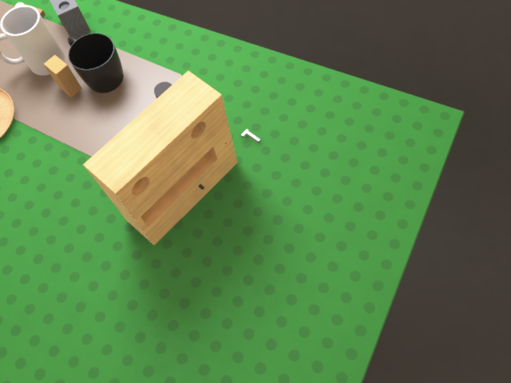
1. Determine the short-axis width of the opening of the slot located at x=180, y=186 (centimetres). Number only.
4.1
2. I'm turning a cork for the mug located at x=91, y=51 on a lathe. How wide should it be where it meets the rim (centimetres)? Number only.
8.1
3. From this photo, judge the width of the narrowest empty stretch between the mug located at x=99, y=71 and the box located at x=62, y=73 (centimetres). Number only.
0.7
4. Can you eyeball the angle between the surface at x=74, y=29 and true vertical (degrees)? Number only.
0
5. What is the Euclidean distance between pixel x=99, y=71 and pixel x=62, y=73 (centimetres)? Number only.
7.0
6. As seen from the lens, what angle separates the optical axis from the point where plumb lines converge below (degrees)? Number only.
26
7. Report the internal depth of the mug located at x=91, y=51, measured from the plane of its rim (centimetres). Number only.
7.5
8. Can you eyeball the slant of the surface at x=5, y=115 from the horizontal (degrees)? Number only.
1
